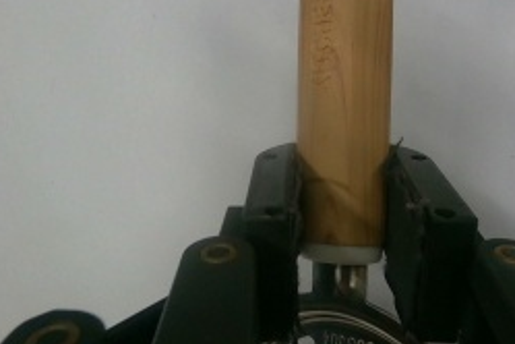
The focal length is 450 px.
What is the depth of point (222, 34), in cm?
18.7
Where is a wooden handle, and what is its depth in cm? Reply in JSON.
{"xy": [346, 17], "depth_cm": 9.7}
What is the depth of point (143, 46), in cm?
18.8
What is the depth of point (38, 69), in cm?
18.9
